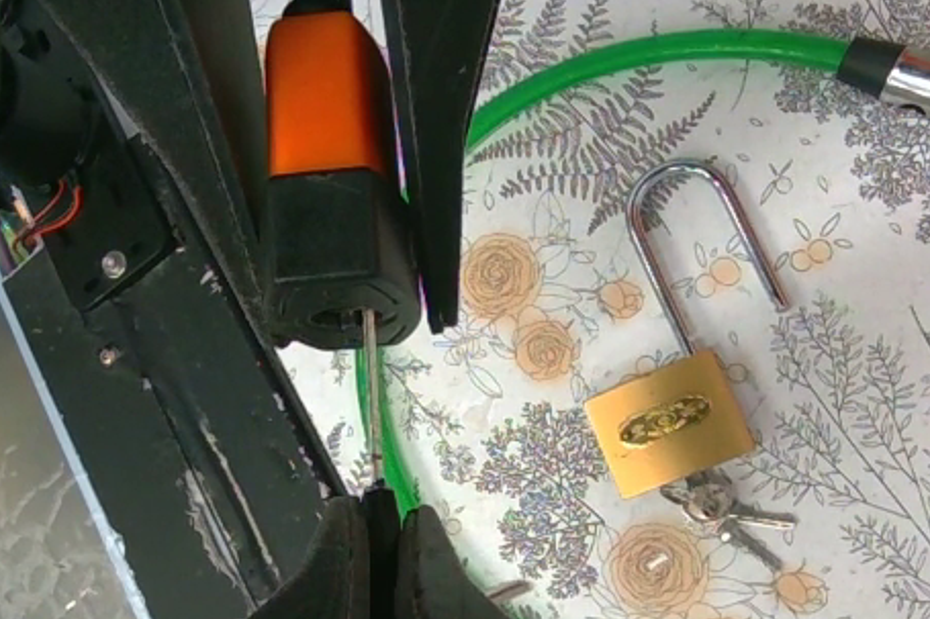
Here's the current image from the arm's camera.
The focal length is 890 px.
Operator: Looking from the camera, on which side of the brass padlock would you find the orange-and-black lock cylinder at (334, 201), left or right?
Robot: left
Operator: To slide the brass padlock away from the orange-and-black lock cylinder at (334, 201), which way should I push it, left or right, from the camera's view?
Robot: right
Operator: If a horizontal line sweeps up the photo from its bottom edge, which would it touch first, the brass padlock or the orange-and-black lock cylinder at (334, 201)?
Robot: the brass padlock
